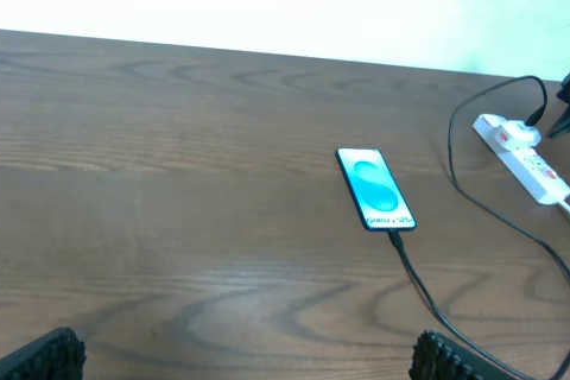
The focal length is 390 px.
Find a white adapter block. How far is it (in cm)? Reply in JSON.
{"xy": [511, 137], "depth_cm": 64.4}
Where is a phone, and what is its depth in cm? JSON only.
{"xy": [386, 215], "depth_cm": 51.8}
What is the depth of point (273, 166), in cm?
55.2
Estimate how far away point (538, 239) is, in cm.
55.3
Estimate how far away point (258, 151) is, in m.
0.567
